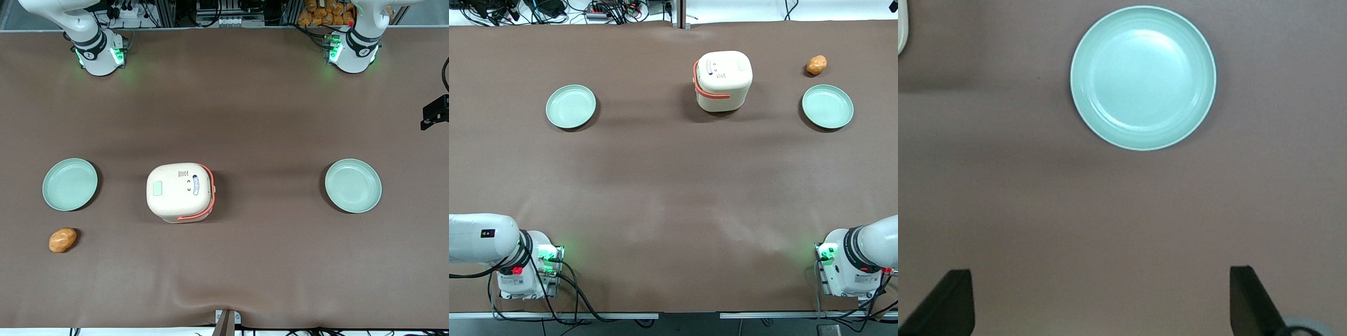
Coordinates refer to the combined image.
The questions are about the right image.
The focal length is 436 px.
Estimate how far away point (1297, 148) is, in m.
0.631
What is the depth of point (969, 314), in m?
0.136
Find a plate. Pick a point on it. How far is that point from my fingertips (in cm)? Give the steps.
Where the fingertips would meet: pixel (1105, 262), depth ≈ 15.5 cm
Plate: pixel (1143, 76), depth ≈ 60.6 cm
Forward = object depth − fingertip depth = 60.6 − 15.5 = 45.1 cm
Right of the fingertips ≈ 2.4 cm
Down from the fingertips ≈ -10.4 cm
Distance = √(forward² + right² + down²) = √(45.1² + 2.4² + (-10.4)²) = 46.3 cm
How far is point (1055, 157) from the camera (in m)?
0.639
